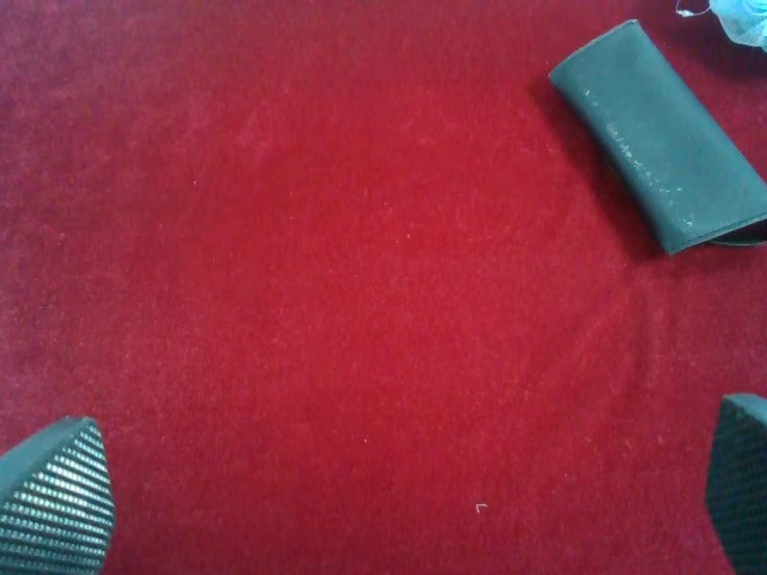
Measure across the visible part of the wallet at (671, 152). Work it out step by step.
Physical size ≈ 16.6 cm
Edges: (594, 38), (735, 246)
Size in pixels = √((735 − 594)² + (246 − 38)²) = 251 px
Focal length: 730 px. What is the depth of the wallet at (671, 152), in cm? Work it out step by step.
Distance from the camera = focal length × physical size ÷ size in pixels = 730 × 16.6 ÷ 251 = 48.3 cm
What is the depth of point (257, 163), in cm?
47.9
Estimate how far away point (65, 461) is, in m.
0.112
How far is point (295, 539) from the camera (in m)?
0.349
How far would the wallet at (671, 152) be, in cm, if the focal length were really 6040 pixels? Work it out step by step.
Distance from the camera = focal length × physical size ÷ size in pixels = 6040 × 16.6 ÷ 251 = 399.5 cm
